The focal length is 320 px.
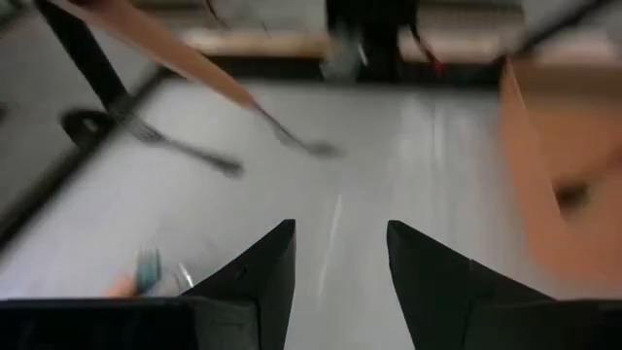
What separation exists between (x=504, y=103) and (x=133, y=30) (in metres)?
0.408

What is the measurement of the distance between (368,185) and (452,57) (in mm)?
264

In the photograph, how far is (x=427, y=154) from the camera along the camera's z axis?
365 millimetres

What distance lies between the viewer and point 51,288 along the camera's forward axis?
11.46 inches

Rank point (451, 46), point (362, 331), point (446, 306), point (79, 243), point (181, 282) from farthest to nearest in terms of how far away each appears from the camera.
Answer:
point (451, 46)
point (79, 243)
point (181, 282)
point (362, 331)
point (446, 306)

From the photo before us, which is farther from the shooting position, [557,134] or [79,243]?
[557,134]

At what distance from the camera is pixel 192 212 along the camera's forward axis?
0.337 m

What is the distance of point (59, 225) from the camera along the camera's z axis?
1.118 feet

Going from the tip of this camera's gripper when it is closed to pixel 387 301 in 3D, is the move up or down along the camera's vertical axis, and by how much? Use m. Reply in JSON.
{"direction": "down", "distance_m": 0.083}

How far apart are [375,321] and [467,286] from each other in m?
0.209

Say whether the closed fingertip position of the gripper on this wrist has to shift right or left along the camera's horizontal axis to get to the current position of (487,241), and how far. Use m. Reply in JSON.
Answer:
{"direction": "right", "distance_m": 0.148}

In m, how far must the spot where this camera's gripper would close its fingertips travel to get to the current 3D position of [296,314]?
0.176

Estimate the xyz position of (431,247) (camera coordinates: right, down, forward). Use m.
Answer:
(0.031, 0.018, 0.082)

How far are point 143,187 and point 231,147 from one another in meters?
0.113

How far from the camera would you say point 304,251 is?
296 mm

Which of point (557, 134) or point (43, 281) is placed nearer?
point (43, 281)

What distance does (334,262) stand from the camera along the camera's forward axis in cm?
28.5

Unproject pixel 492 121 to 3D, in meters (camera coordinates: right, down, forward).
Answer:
(0.223, -0.071, 0.391)

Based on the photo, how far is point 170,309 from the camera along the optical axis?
34 mm

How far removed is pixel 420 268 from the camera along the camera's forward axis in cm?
7.9

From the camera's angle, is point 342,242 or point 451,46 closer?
point 342,242

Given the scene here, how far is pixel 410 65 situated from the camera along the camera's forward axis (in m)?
0.460

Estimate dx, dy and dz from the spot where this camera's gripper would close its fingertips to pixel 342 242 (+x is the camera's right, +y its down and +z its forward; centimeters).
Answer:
(1.7, 4.2, 18.8)

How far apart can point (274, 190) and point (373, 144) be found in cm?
13.2

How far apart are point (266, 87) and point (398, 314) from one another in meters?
0.368

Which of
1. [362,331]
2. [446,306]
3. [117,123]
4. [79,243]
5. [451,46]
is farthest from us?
[451,46]

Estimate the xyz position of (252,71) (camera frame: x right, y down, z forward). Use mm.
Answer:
(-99, -172, 507)
